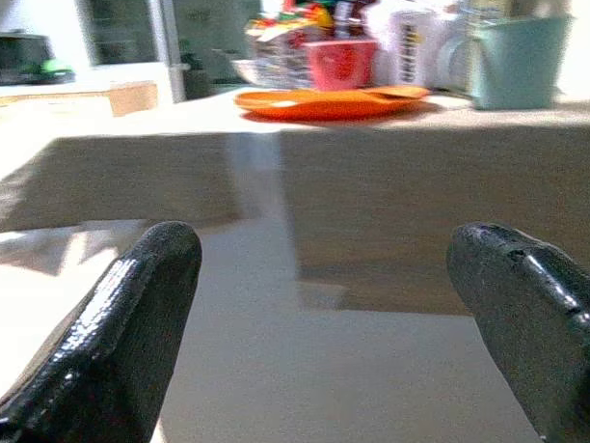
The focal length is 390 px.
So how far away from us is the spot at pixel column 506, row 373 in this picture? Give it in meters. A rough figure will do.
Approx. 0.08m.
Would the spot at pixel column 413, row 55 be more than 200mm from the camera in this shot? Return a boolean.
True
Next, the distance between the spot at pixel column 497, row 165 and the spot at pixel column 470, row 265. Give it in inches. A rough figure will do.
Approx. 10in.
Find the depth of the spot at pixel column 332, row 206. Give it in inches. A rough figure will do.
Approx. 14in.
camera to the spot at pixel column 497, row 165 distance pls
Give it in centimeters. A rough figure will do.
Approx. 31cm.
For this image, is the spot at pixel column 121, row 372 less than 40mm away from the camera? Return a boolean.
False
